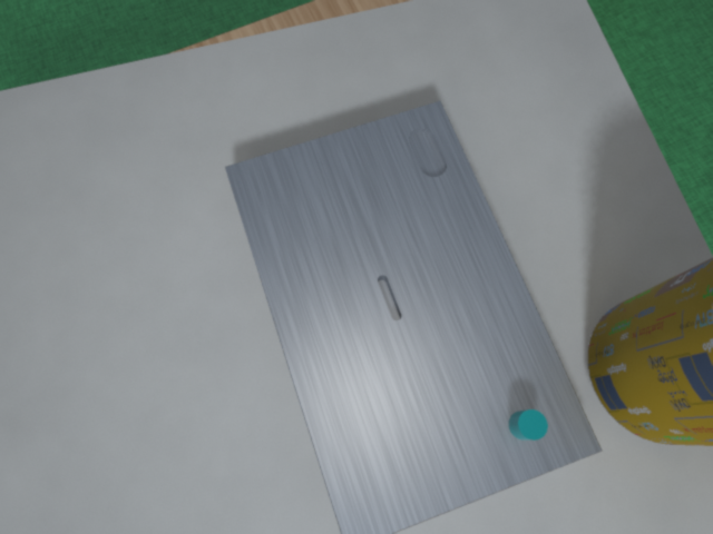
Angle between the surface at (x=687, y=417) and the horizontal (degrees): 90
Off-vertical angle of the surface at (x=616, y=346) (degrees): 0
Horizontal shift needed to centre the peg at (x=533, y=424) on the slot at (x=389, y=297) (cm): 8
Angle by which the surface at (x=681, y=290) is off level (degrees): 90
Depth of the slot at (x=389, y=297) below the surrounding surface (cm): 1
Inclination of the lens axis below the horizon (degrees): 73
